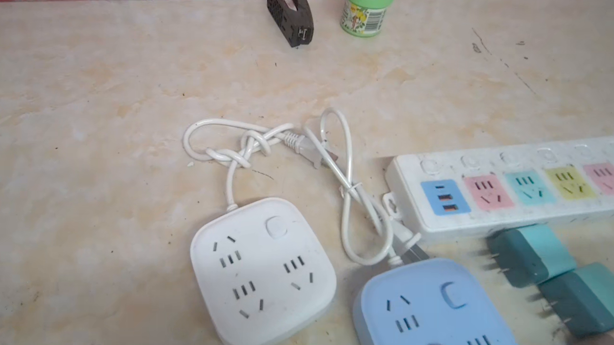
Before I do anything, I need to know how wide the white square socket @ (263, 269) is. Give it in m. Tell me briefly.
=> I'd estimate 0.097 m.
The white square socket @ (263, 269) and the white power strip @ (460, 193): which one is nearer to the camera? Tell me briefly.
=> That would be the white square socket.
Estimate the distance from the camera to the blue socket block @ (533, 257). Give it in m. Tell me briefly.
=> 0.260 m from the camera.
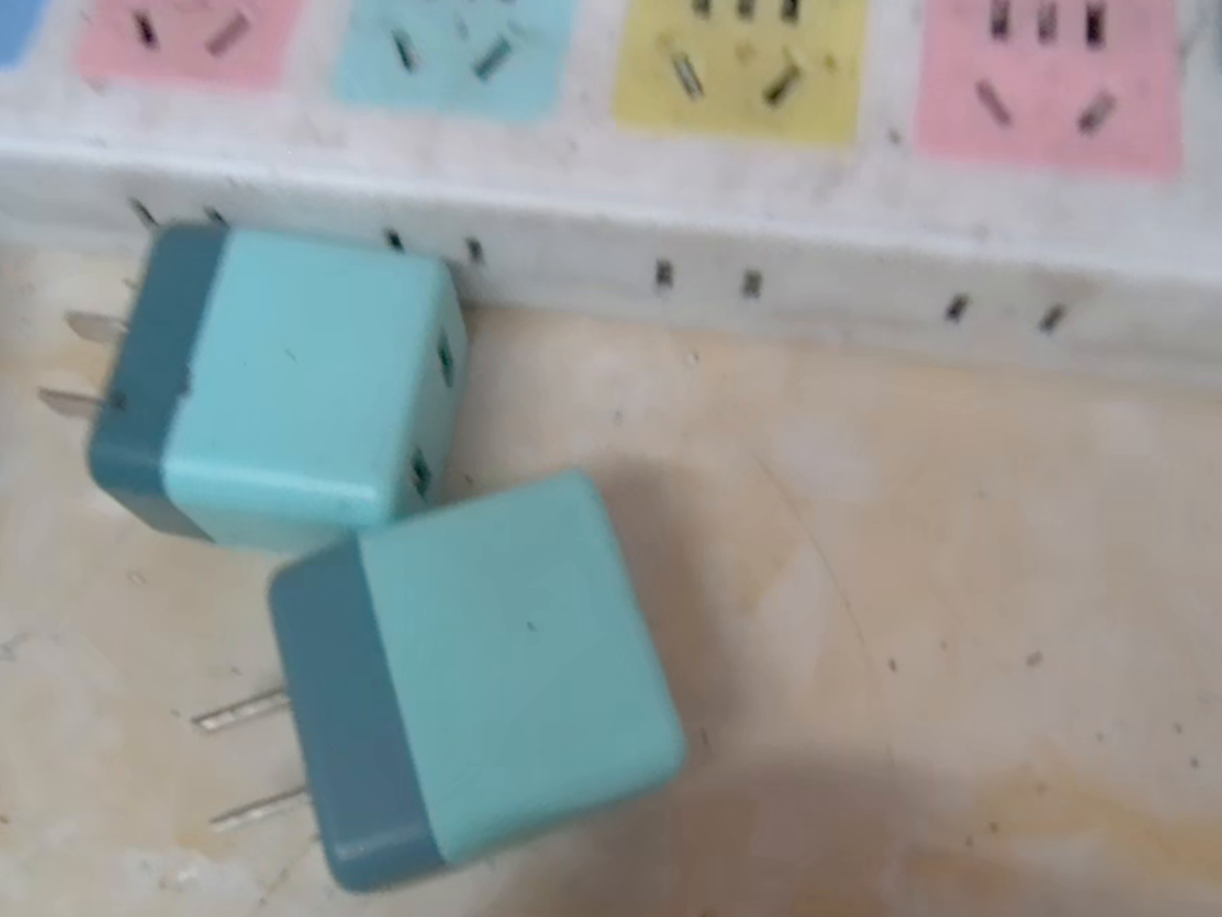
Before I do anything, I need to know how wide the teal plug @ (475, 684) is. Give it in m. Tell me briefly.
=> I'd estimate 0.044 m.
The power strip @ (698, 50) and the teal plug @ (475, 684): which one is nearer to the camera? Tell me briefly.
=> That would be the teal plug.
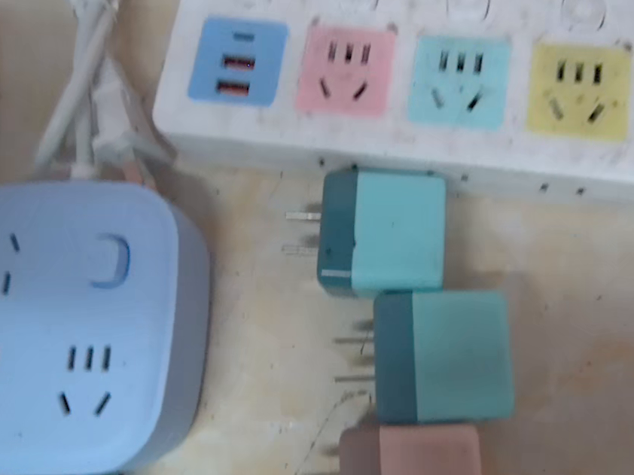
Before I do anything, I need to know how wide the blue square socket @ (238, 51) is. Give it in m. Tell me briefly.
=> I'd estimate 0.034 m.
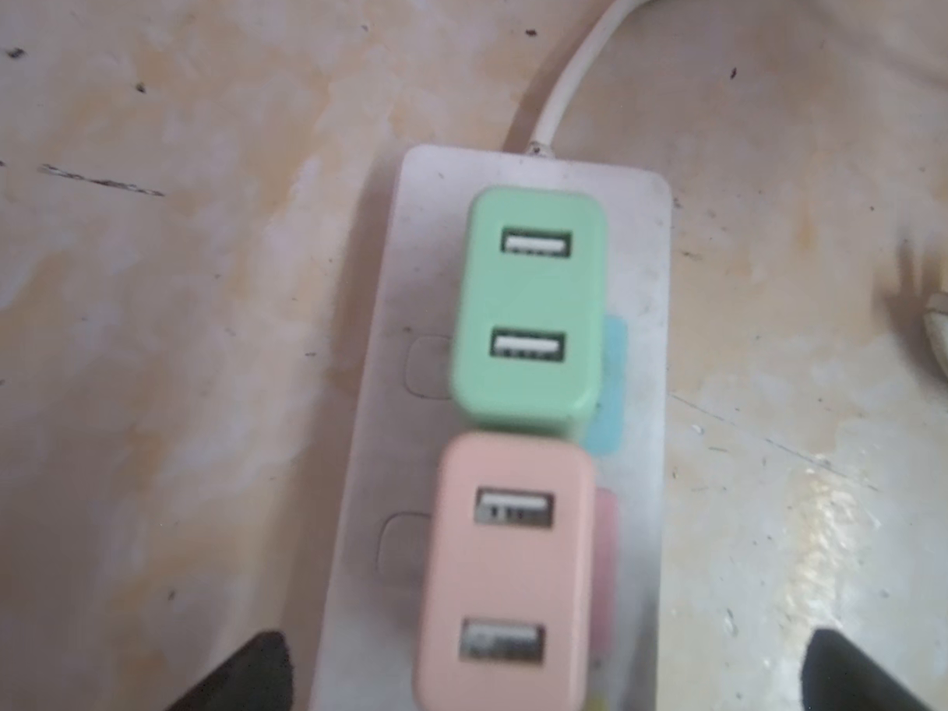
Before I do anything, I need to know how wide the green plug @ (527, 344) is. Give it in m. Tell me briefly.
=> I'd estimate 0.024 m.
